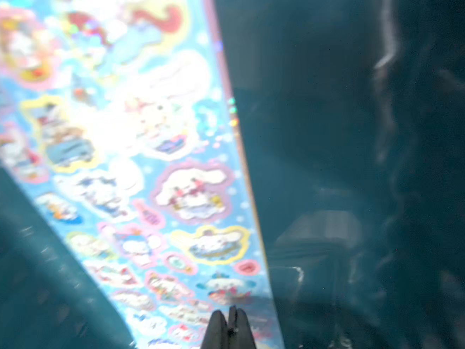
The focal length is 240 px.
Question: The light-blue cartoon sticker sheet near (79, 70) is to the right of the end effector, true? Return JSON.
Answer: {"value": false}

